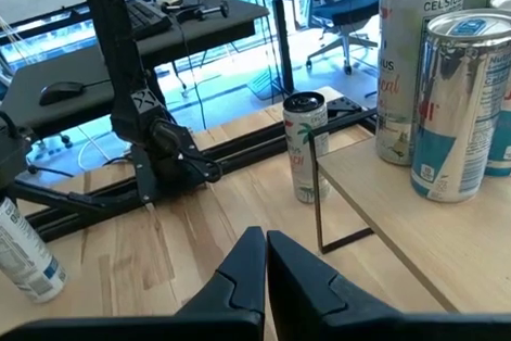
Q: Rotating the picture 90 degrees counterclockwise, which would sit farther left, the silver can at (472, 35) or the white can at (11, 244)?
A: the silver can
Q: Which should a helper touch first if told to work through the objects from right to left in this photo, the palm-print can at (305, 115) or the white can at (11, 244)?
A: the palm-print can
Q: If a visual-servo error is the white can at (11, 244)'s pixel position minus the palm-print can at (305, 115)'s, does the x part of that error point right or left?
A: left
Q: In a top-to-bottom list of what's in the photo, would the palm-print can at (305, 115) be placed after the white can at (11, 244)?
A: no
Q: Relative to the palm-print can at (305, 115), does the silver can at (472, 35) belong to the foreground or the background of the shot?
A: the foreground
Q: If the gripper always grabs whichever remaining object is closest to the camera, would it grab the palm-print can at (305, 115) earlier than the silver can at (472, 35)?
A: no
